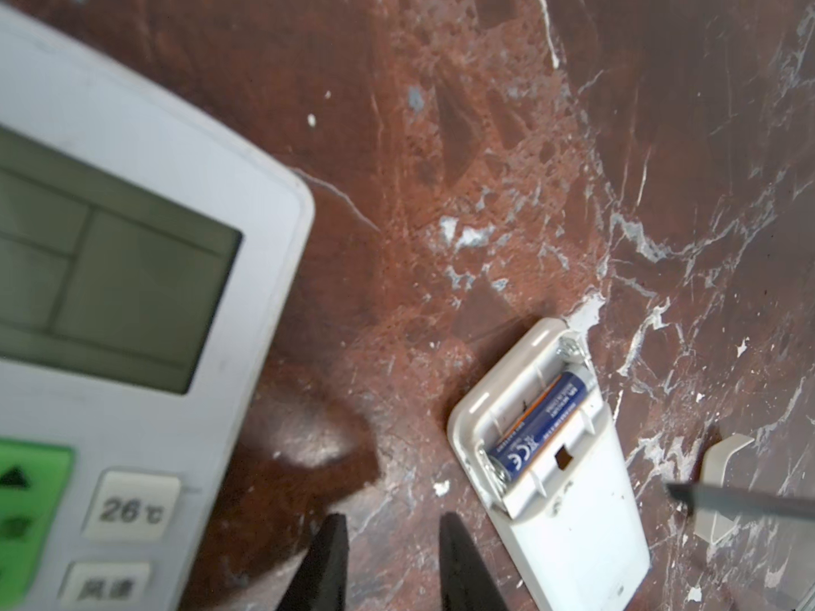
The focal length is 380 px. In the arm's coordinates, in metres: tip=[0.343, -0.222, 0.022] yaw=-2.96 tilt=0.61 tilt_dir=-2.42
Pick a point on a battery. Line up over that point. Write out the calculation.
Battery: at (511, 455)
Where the gripper would land: (366, 509)
Error right in the picture ≈ 0.036 m
Error up in the picture ≈ 0.013 m
Picture right, in the arm's axes = (cos(yaw), sin(yaw)) = (cos(-2.96), sin(-2.96)) = (-0.984, -0.181)
Picture up, in the arm's axes = (-sin(yaw), cos(yaw)) = (0.181, -0.984)
Move = error right × picture right + error up × picture up = 0.036 × (-0.984, -0.181) + 0.013 × (0.181, -0.984) = (-0.033, -0.019) m
New position = tip + move = (0.343, -0.222) + (-0.033, -0.019) = (0.310, -0.241) m
Distance to move = √((-0.033)² + (-0.019)²) = 0.038 m
Lined up to begin with (within 0.02 m)? 0.038 ≥ 0.02, so no
